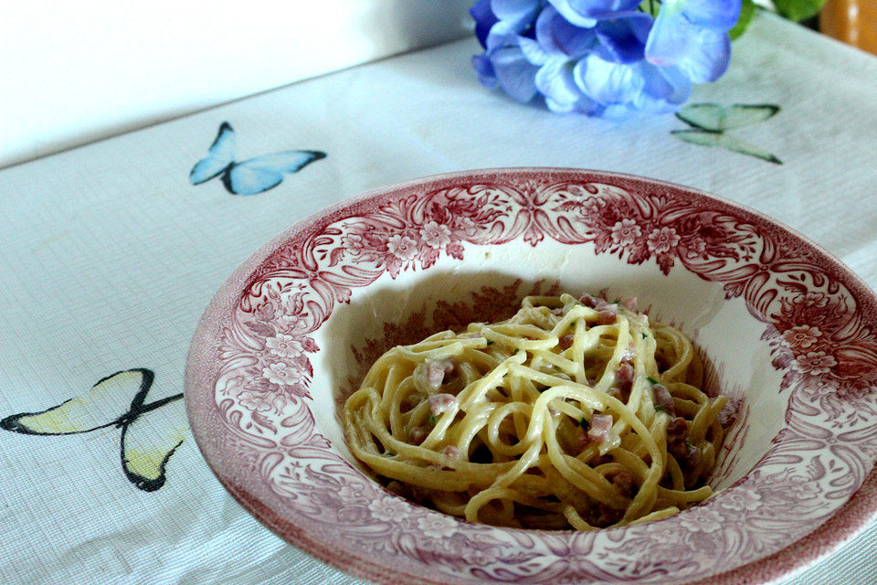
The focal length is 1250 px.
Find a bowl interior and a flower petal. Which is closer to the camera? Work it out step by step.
Bowl interior: at (553, 274), depth ≈ 45.3 cm
Flower petal: at (607, 80), depth ≈ 55.6 cm
Comparison: 45.3 < 55.6
Closer: bowl interior
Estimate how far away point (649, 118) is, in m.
0.581
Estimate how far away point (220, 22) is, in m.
0.588
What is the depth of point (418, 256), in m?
0.443
